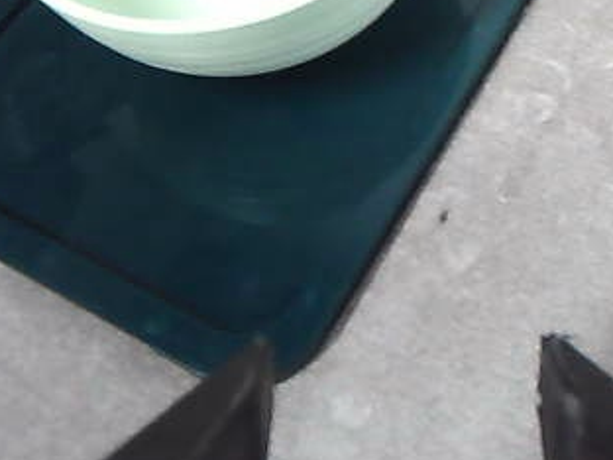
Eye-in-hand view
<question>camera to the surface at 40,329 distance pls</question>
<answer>That's 10.4 in.</answer>
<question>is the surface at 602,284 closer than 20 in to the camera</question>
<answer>Yes.</answer>
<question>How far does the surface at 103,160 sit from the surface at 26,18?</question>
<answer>Estimated: 2.6 in.</answer>
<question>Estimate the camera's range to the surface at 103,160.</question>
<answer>About 11.0 in.</answer>
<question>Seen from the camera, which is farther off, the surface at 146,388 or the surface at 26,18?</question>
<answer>The surface at 26,18.</answer>
